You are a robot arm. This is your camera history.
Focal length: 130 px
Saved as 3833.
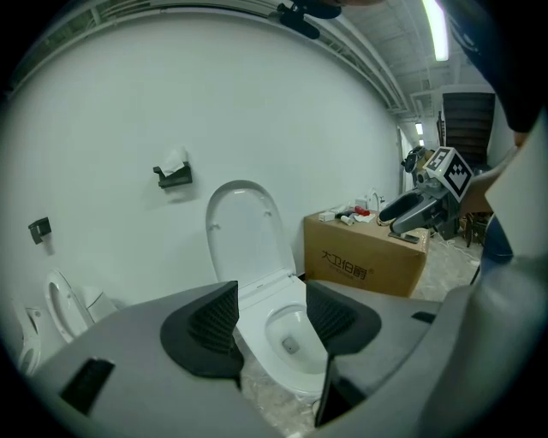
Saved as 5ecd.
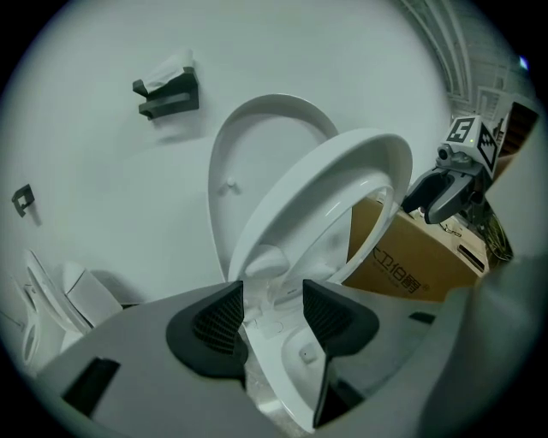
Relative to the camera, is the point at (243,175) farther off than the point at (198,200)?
No.
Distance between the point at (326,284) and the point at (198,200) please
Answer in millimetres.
492 millimetres.
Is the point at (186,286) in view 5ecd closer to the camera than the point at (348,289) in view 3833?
No.
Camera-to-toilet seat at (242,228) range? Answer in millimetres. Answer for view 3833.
594 millimetres.
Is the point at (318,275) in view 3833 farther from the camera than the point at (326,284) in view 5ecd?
Yes.
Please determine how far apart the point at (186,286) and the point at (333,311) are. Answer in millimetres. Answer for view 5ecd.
873 millimetres.
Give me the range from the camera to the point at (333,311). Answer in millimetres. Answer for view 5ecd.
57 millimetres.
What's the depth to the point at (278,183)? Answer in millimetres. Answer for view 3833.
877 millimetres.
